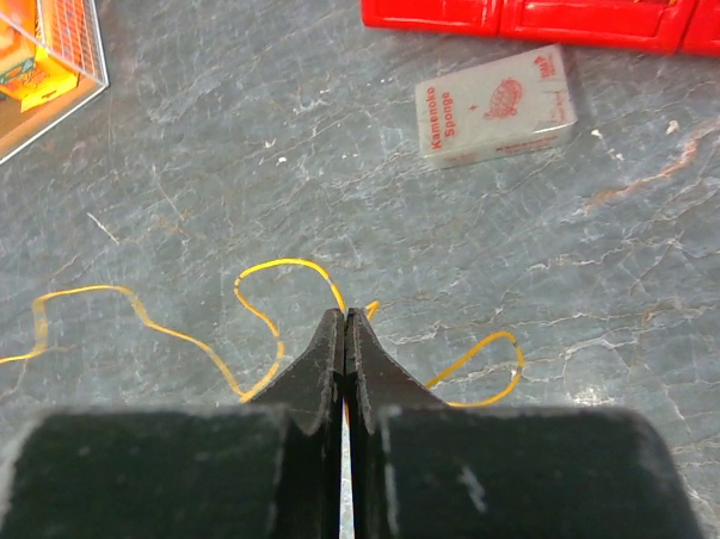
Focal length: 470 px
(1) Depth reading at point 369,1?
A. 23.7 cm
B. 38.8 cm
Solution: B
(2) Along the viewing direction, how far away is point 8,369?
A. 88.9 cm
B. 52.1 cm
Solution: B
(3) Depth of point 337,358 from the viewer?
A. 6.7 cm
B. 10.4 cm
C. 4.3 cm
D. 2.7 cm
Solution: B
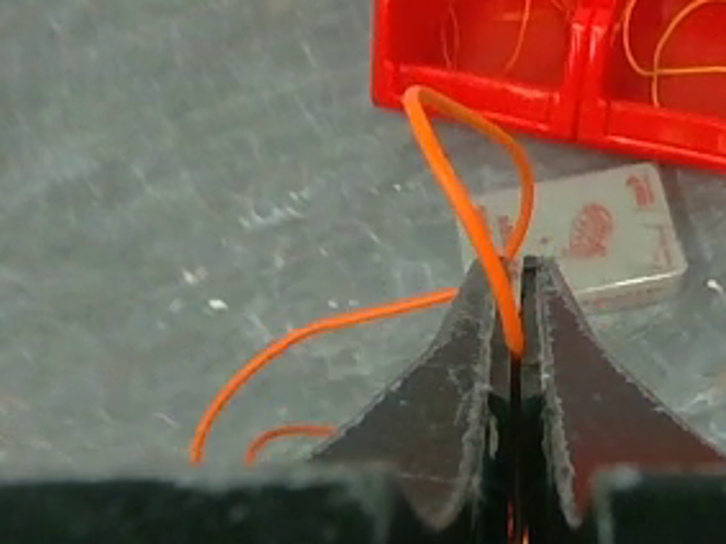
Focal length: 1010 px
(4) Depth reading at point 57,106?
A. 8.4 cm
B. 33.1 cm
C. 16.7 cm
D. 65.8 cm
Solution: D
(5) Along the viewing direction, how far away is point 634,411?
A. 9.0 cm
B. 15.0 cm
C. 5.4 cm
D. 3.2 cm
Solution: A
(6) Depth of point 552,183 from the viewer?
A. 52.4 cm
B. 36.7 cm
C. 74.9 cm
D. 107.0 cm
Solution: A
